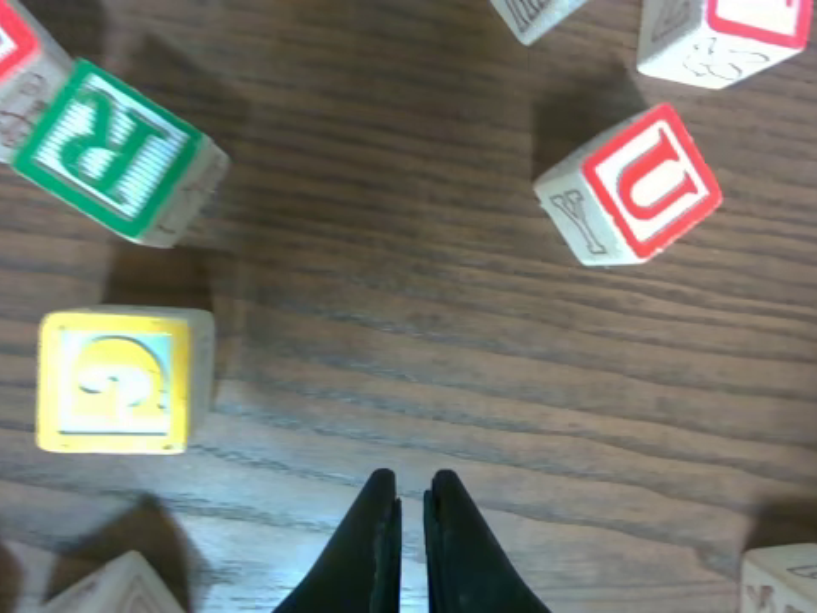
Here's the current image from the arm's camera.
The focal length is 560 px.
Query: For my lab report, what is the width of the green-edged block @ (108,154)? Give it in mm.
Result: 30
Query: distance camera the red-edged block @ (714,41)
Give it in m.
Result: 0.142
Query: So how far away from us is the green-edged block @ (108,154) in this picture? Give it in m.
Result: 0.115
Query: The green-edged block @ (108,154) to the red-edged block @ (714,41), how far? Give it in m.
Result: 0.149
